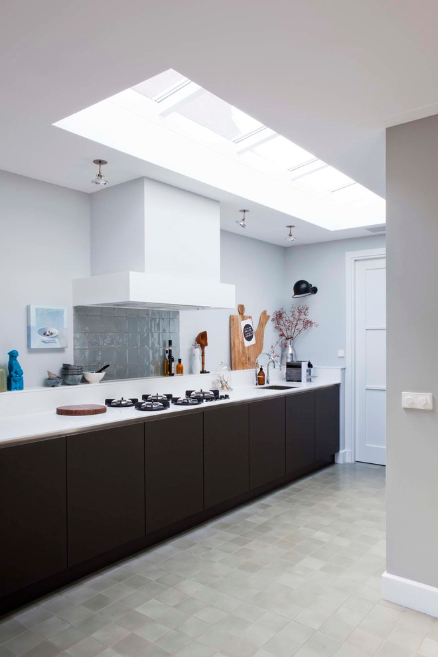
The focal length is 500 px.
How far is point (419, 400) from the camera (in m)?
2.537
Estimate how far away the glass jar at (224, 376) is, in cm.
465.2
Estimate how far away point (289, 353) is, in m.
5.826
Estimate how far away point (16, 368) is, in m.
3.230
